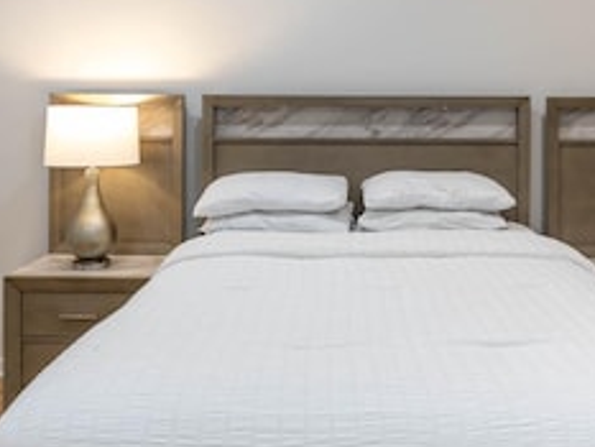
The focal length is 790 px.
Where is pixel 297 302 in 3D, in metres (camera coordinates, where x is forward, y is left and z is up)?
(2.23, -0.01, -0.21)

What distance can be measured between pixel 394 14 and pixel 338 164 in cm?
72

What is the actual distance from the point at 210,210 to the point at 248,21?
91 cm

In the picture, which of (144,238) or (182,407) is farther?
(144,238)

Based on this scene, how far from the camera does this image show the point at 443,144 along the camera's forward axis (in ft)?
11.2

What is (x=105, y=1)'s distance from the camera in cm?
355

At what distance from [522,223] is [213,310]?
1729 millimetres

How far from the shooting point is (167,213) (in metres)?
3.55

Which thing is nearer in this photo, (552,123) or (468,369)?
(468,369)

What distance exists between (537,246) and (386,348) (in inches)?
45.8

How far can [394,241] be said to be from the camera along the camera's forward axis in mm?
2875

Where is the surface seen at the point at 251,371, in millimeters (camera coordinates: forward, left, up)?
(1712, 87, -295)

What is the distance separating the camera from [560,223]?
11.1ft

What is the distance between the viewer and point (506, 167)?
11.1 ft

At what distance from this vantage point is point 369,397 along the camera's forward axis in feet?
5.22

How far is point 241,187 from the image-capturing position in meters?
3.18

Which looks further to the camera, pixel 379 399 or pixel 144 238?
pixel 144 238

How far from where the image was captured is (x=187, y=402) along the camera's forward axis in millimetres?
1592

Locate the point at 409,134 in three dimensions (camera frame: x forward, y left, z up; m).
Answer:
(3.42, -0.50, 0.39)

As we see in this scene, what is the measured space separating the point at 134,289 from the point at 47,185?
84 centimetres

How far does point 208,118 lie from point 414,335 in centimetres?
182
